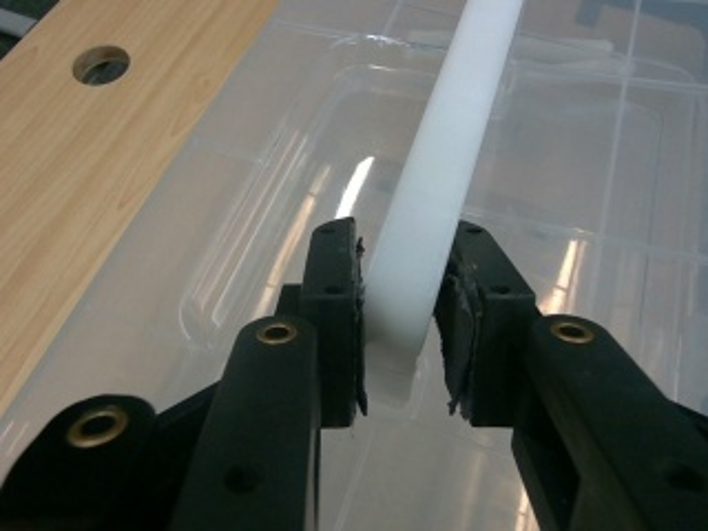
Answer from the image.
Q1. Give the depth of point (417, 56) relative to the camera. In millimeters, please.
A1. 432 mm

Q2. Range to point (184, 51) (millimeters)?
A2. 435 mm

Q3. Please report the distance between the lens and point (700, 295). In millimeters, please.
A3. 317 mm

Q4. Guess how far point (7, 164) is from the lens. In millimeters, please.
A4. 379 mm

Q5. Quick check: how far is point (417, 56) from point (700, 295) (millimeters)?
A5. 297 mm

Q6. i need the depth for point (547, 324)
In millimeters, please.
A6. 77 mm

